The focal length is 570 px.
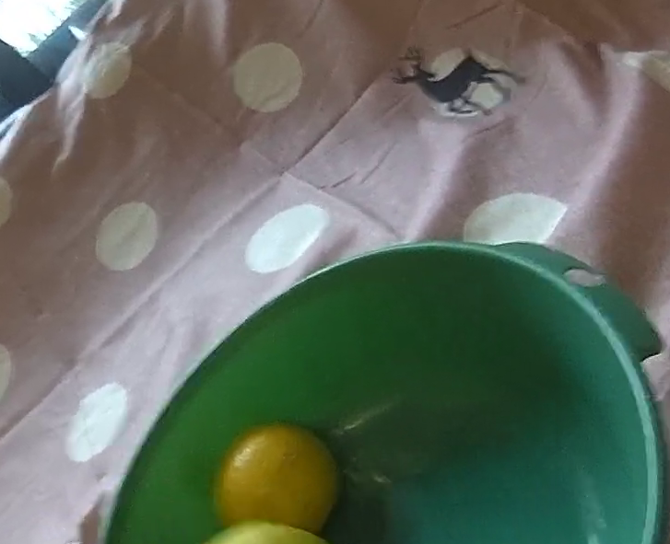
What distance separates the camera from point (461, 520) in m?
0.205

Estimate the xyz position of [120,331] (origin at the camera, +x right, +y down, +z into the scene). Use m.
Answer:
(-0.181, 0.048, 0.457)

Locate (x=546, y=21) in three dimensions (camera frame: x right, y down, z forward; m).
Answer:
(0.180, -0.213, 0.417)

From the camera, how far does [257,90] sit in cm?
51.4

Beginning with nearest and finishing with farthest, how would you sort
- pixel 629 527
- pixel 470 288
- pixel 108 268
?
pixel 629 527, pixel 470 288, pixel 108 268

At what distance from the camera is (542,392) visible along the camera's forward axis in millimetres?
203

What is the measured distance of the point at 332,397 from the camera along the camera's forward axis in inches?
9.96

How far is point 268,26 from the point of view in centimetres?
50.6

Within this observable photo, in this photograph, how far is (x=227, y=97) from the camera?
1.712 ft

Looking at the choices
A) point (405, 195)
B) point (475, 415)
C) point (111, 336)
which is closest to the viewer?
point (475, 415)

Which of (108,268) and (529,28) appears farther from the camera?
(108,268)

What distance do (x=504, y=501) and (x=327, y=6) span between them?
1.419ft

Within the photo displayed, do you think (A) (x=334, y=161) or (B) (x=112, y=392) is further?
(A) (x=334, y=161)

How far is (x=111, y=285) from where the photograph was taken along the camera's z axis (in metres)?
0.491

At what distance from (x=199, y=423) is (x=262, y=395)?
0.031 m

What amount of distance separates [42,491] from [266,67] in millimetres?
420

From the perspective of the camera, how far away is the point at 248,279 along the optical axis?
40.7 cm

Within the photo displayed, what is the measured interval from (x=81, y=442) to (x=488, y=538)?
0.319 m

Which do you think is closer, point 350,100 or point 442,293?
point 442,293

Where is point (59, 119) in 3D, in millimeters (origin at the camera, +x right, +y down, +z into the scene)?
(-289, -184, 563)

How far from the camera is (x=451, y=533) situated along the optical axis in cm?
20.3

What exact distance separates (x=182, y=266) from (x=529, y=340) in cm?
33.7

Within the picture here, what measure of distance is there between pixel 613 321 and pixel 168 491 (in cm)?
18.7
